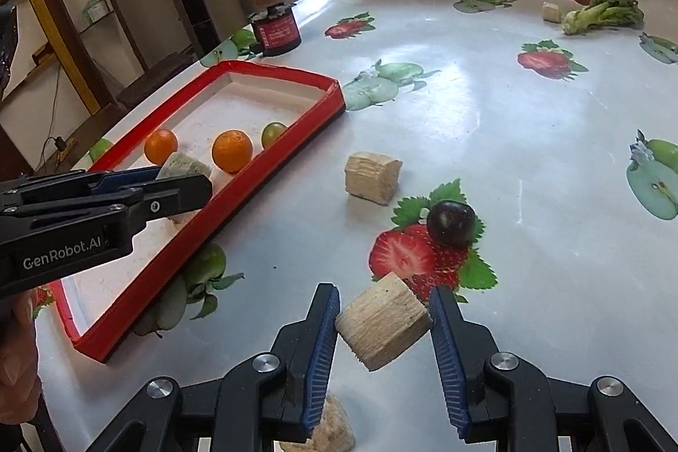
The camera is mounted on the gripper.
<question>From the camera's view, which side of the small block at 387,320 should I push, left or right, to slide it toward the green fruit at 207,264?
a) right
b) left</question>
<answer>a</answer>
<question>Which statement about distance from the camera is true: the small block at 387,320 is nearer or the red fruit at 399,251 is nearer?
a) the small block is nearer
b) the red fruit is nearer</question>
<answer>a</answer>
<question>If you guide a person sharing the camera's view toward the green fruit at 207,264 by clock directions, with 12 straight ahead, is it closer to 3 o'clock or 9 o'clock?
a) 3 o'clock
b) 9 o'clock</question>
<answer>b</answer>
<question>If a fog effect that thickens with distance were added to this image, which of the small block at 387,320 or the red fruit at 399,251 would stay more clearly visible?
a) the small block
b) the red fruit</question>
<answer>a</answer>
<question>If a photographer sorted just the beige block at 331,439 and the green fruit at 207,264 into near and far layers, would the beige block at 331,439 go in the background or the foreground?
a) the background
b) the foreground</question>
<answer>b</answer>
